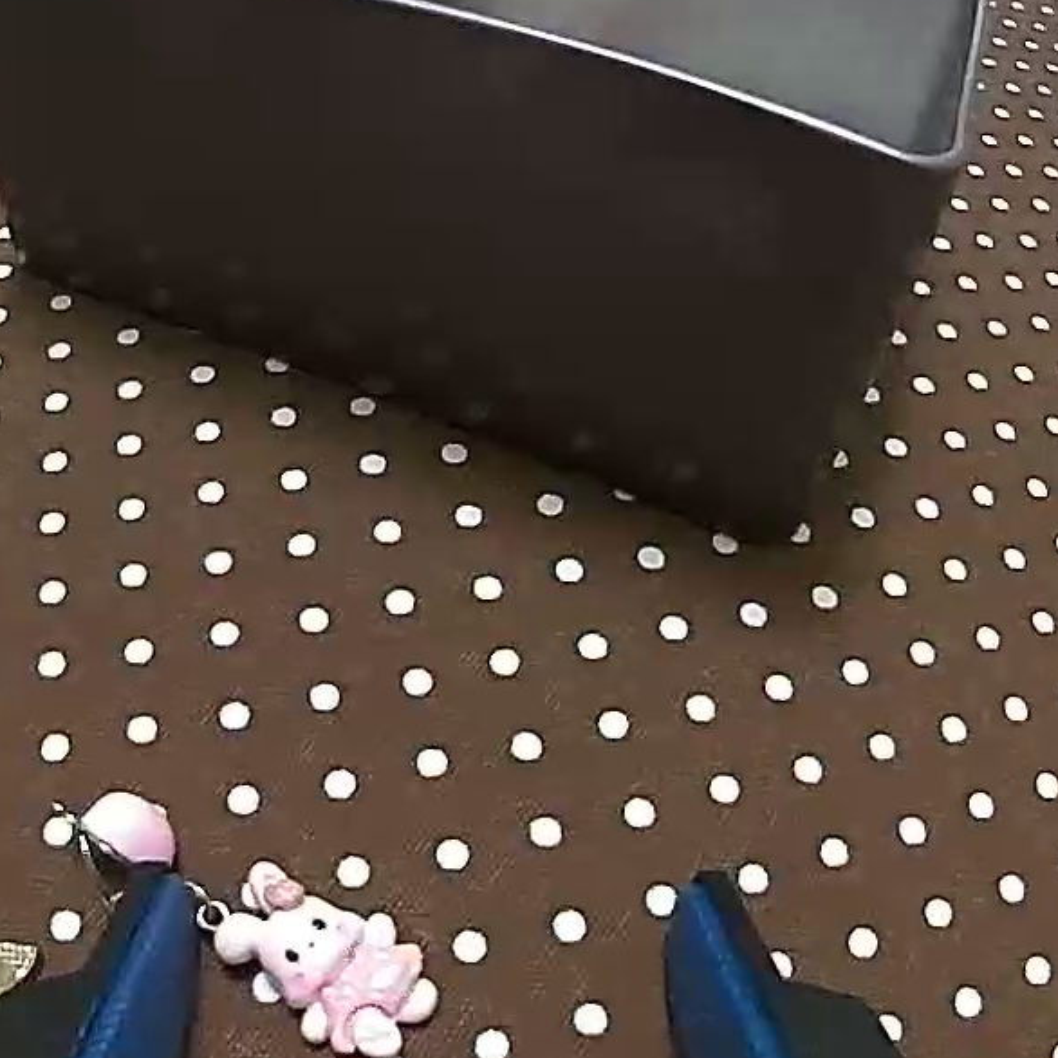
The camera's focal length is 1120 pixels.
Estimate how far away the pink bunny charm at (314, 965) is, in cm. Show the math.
Real span ≈ 1.4 cm
Edge pixels: (282, 1004), (360, 914)
Span in the image = √((360 - 282)² + (1004 - 914)²) = 119 px
Distance from the camera = focal length × real span / span in the image = 1120 × 1.4 / 119 = 13.2 cm
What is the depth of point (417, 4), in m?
0.109
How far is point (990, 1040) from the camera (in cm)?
11.9
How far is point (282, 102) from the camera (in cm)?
12.9
